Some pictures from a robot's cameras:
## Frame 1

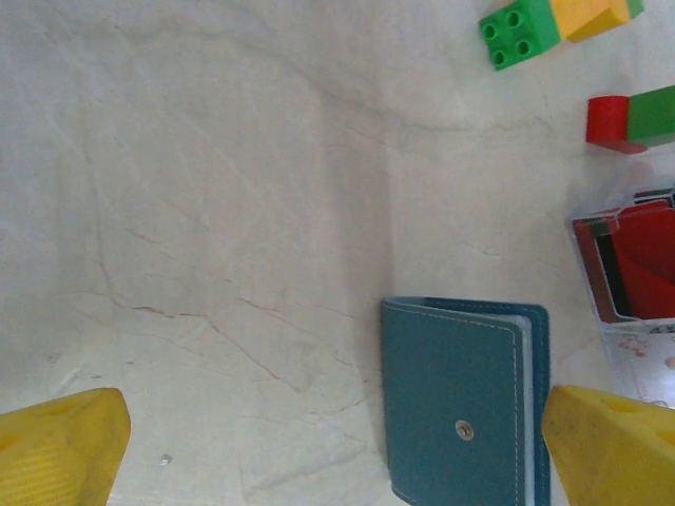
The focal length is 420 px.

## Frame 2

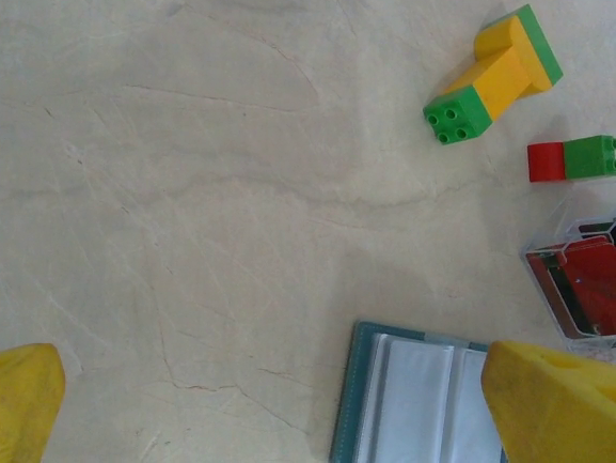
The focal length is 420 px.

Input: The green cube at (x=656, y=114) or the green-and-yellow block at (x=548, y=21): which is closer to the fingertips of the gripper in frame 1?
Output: the green-and-yellow block
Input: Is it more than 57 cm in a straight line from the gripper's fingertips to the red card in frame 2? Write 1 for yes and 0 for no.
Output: 0
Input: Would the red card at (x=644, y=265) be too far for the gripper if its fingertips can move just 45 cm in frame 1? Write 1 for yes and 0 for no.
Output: 0
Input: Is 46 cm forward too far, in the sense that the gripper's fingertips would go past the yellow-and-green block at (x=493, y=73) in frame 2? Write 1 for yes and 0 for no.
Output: 1
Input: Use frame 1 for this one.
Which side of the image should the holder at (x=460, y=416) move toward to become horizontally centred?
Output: left
